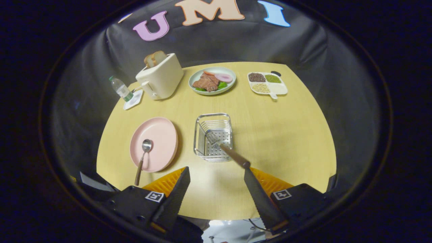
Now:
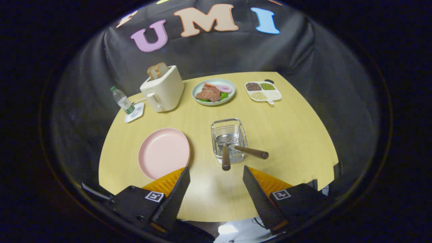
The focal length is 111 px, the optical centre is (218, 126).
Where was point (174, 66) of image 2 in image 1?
[173, 54]
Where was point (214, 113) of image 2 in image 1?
[209, 103]
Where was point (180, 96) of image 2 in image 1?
[177, 84]
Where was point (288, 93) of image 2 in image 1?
[295, 88]
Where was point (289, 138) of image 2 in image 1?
[287, 139]
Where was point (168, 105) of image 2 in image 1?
[164, 93]
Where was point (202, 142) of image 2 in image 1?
[192, 134]
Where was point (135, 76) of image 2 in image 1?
[138, 64]
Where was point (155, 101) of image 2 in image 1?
[150, 89]
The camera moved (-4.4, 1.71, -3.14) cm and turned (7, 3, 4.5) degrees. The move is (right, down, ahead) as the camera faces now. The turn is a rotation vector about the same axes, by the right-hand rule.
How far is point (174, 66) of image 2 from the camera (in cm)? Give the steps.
Match in image 1: (173, 54)
Lens distortion: too large to triangulate
Depth ≈ 44.9 cm
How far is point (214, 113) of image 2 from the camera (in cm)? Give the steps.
Match in image 1: (209, 103)
Lens distortion: small
Without the rotation = (209, 103) rotated by (-7, -3, -4.5) degrees = (202, 118)
Disparity in x = 202 − 214 = -12 px
Pixels from centre = 202 − 218 = -16 px
Depth = (focal length × move right − pixels from centre × move ahead) / disparity = (111 × (-4.4) − (-16) × (-3.14)) / (-12) = (-488.4 − 50.24) / (-12) = -538.64 / (-12) = 44.9 cm
